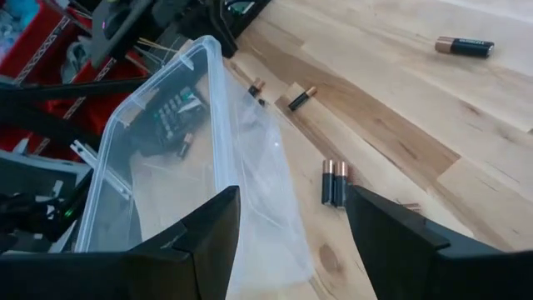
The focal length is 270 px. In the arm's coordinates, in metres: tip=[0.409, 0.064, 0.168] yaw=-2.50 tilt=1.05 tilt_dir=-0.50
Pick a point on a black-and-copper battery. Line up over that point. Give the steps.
Black-and-copper battery: at (460, 46)
Spot straight below the gripper: (402, 258)
Offset right in the image ~ 0.100 m
Offset up in the image ~ 0.182 m
Image right, in the arm's axes = (cos(yaw), sin(yaw)) = (cos(-2.50), sin(-2.50)) = (-0.801, -0.598)
Image up, in the arm's axes = (-sin(yaw), cos(yaw)) = (0.598, -0.801)
Move = offset right * image right + offset up * image up = 0.100 * (-0.801, -0.598) + 0.182 * (0.598, -0.801) = (0.029, -0.206) m
Goal = tip + move = (0.409, 0.064) + (0.029, -0.206) = (0.438, -0.142) m
Length of the move = sqrt(0.029**2 + (-0.206)**2) = 0.208 m
Lined up before moving (within 0.02 m)? 0.208 >= 0.02, so no
